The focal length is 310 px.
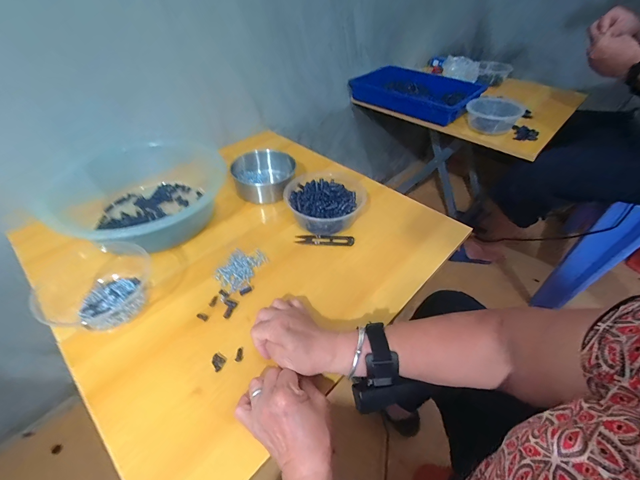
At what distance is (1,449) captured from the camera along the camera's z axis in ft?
2.275

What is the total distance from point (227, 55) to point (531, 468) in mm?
781

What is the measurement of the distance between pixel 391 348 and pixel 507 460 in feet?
0.424

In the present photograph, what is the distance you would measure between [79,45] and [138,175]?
0.214m

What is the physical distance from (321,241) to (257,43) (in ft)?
1.627

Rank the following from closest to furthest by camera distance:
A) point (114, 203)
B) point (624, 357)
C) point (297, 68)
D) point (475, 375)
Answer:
point (624, 357)
point (475, 375)
point (114, 203)
point (297, 68)

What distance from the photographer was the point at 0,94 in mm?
457

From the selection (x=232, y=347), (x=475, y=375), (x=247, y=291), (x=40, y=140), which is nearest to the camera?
(x=475, y=375)

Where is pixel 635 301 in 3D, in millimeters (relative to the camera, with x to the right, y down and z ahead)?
(234, 45, 229)

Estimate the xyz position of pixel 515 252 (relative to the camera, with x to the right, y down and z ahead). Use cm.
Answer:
(63.6, 4.0, 100.1)

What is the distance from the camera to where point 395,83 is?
897 millimetres

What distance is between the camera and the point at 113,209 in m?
0.573

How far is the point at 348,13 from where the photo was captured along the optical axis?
766mm

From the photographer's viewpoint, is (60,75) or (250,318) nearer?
(250,318)

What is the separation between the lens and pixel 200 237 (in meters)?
0.541

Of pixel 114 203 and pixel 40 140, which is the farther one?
pixel 114 203

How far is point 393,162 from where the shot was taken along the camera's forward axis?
4.078ft

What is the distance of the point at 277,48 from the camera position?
2.393 feet

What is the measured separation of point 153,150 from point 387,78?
2.118 ft

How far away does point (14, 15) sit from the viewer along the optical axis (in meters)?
0.431

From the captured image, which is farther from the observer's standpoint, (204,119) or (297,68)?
(297,68)

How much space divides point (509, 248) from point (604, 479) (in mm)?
957

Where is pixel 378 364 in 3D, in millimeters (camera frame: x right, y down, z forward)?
(63, 133, 331)
